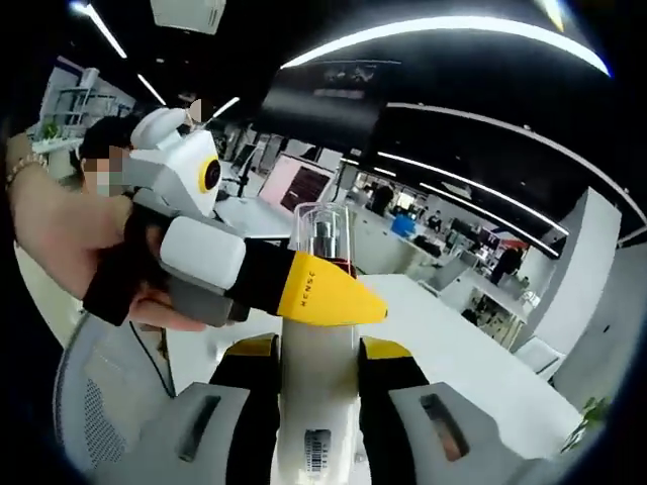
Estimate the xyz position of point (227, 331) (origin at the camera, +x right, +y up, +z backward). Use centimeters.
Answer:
(-19.3, -18.6, -39.1)

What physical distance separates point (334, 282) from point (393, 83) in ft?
2.141

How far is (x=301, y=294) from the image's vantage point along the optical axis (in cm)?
8.0

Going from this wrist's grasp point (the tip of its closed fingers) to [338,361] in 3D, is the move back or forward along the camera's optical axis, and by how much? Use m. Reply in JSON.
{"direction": "back", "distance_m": 0.041}

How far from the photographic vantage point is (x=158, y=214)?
3.03 inches

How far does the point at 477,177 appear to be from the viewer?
3.650 metres

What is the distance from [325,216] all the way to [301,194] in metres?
0.653

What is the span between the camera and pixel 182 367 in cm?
26.2

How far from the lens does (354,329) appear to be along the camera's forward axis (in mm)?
96

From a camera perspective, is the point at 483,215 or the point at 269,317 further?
the point at 483,215

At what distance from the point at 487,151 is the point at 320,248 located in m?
4.084

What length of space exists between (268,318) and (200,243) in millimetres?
457

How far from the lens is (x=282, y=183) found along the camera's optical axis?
831mm

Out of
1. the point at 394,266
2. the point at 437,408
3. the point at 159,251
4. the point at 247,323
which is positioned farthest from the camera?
the point at 394,266

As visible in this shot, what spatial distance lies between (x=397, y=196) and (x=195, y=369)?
5.802 metres

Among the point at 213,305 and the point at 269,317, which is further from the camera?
the point at 269,317

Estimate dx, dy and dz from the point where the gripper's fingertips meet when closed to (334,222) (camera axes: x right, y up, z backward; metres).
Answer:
(-0.003, 0.068, 0.000)

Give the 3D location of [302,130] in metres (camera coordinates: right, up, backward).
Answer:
(-0.059, 0.380, -0.652)

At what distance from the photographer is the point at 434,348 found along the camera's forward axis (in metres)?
0.572

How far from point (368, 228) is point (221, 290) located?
10.002 feet

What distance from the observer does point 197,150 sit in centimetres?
11.1

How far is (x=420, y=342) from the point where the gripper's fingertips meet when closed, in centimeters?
61.8

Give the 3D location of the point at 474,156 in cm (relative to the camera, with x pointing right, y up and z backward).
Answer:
(290.8, 164.3, -300.9)

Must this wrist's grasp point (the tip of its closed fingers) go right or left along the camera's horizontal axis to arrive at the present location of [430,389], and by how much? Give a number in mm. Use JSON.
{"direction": "right", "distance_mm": 26}

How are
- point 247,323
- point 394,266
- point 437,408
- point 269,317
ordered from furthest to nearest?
point 394,266 → point 269,317 → point 247,323 → point 437,408

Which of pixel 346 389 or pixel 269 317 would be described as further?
pixel 269 317

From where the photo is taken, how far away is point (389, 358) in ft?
0.266
